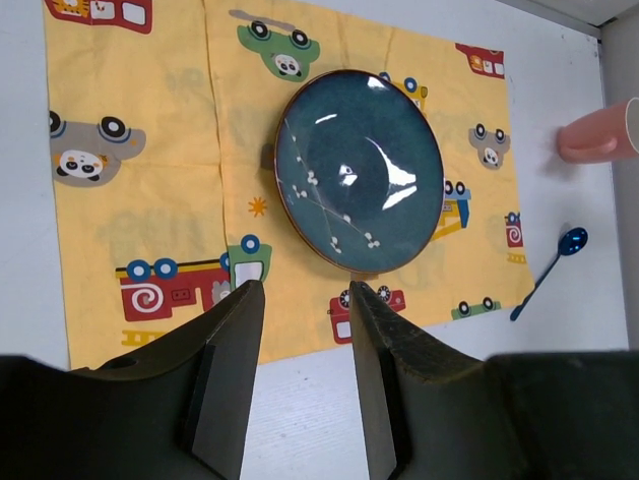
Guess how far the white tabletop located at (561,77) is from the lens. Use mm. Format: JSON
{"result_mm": 656}
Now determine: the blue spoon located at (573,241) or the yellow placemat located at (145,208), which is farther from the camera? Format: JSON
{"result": "blue spoon"}
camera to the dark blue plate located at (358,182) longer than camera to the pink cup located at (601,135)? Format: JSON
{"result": false}
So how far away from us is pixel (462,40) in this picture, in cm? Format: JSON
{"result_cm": 54.3}
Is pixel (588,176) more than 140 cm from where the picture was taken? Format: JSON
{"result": false}
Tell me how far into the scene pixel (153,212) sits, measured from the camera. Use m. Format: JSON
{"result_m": 0.337}
